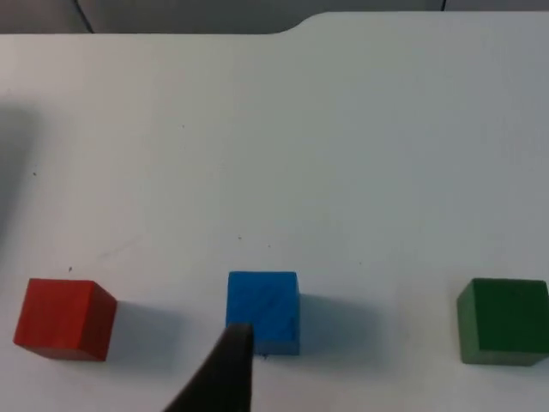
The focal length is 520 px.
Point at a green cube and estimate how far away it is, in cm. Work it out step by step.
Location: (503, 320)
Endpoints: (502, 279), (502, 365)
Size in the image = 365 - 279 = 86 px
Real size ≈ 6.2 cm
Depth = focal length * real size / size in the image = 520 * 6.2 / 86 = 37.5 cm
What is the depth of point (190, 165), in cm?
48.6
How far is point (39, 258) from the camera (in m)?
0.457
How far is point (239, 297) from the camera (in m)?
0.370
